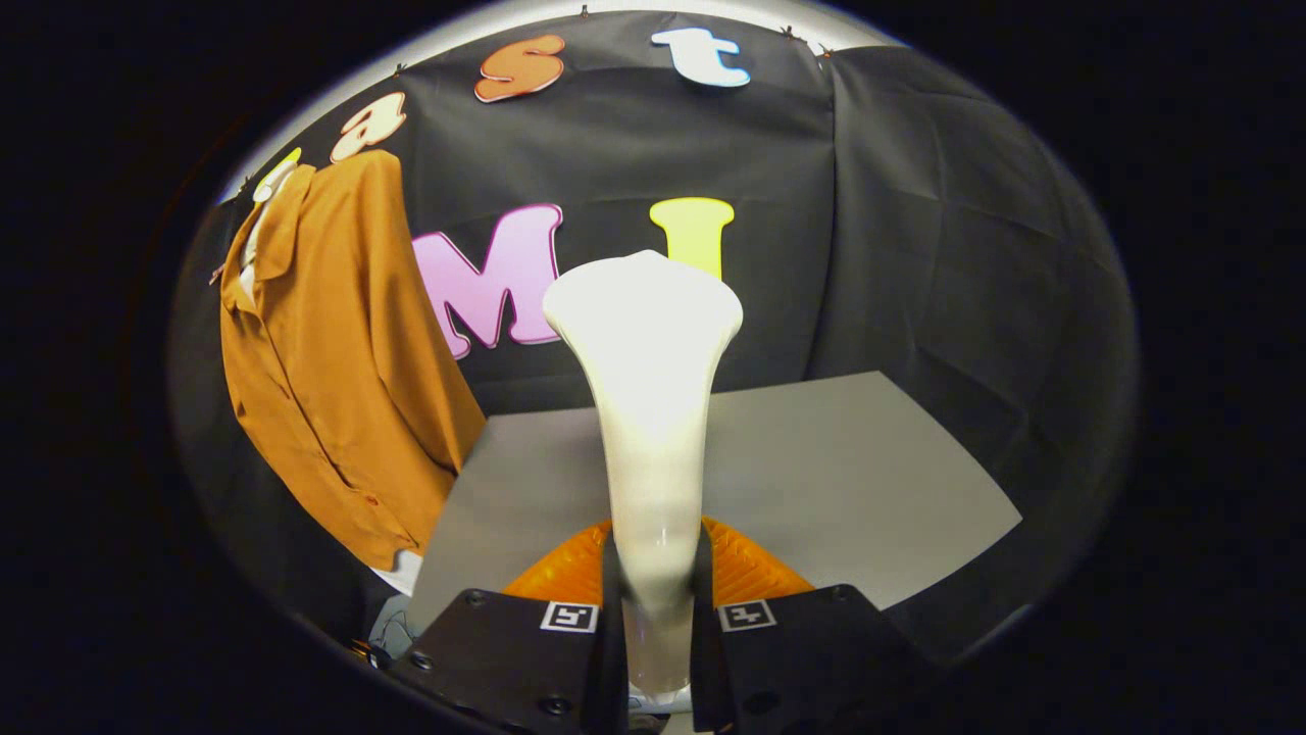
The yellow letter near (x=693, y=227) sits fifty-seven centimetres from the camera.
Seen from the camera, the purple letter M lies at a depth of fifty-five centimetres.
